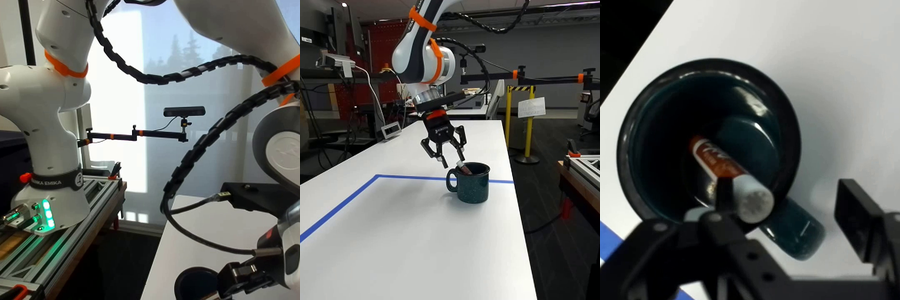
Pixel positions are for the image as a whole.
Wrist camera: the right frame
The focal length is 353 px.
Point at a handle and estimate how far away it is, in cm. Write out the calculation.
Location: (797, 231)
Endpoints: (780, 247), (810, 213)
Apparent span = √((810 − 780)² + (247 − 213)²) = 45 px
Real span ≈ 2.5 cm
Distance from the camera = focal length × real span / apparent span = 353 × 2.5 / 45 = 19.6 cm
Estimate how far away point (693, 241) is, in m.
0.118
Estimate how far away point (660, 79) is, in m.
0.201
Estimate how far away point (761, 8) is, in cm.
29.5
